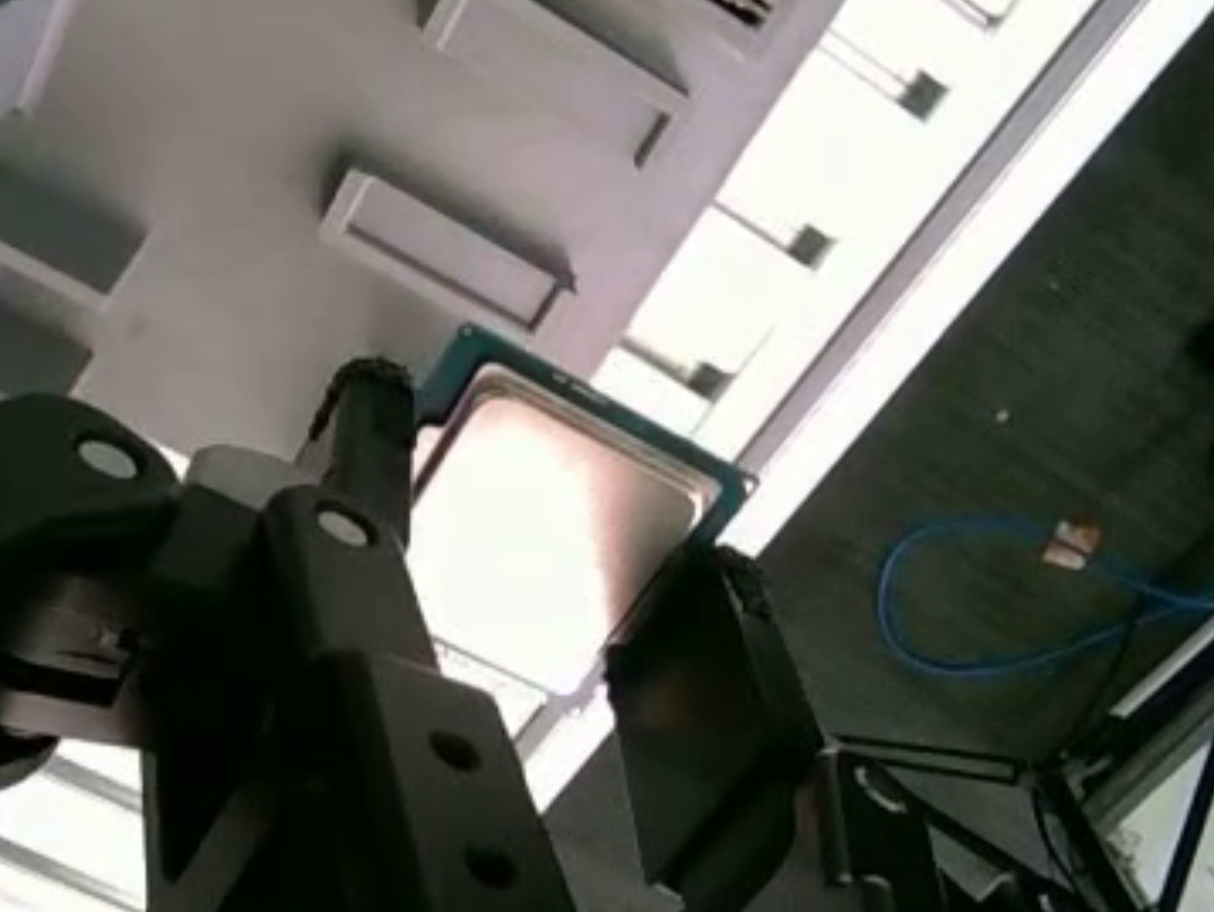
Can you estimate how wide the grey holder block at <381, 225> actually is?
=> 1.8 cm
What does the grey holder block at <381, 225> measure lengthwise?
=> 5.5 cm
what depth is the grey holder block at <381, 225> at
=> 29.8 cm
